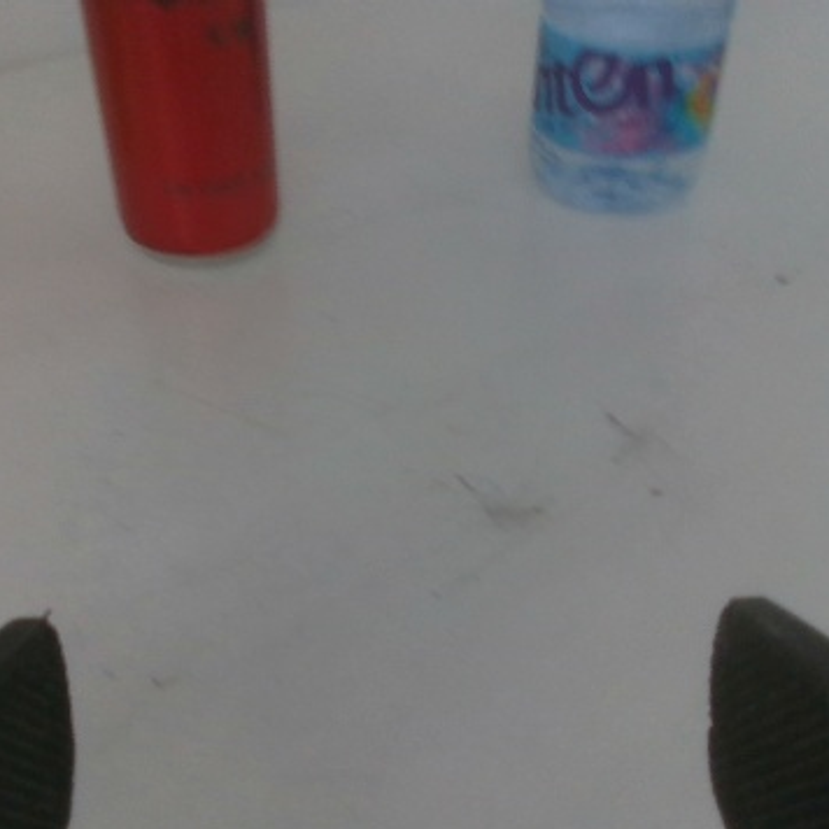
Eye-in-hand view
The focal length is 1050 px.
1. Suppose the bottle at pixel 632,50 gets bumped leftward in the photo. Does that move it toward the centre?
yes
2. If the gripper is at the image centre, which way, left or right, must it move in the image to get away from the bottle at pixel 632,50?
left
